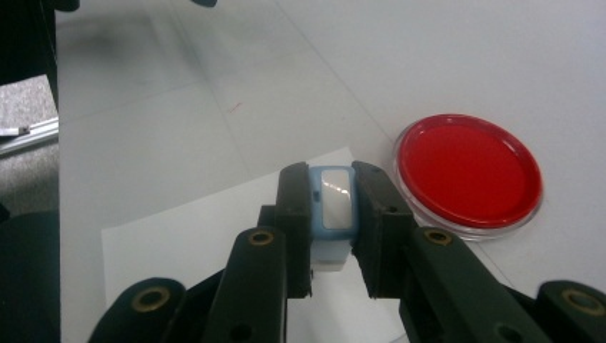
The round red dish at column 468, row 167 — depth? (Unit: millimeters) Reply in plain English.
The z-distance from the camera to the round red dish at column 468, row 167 is 172 millimeters.
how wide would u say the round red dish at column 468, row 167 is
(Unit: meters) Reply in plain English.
Width-wise, the round red dish at column 468, row 167 comes in at 0.074 meters.
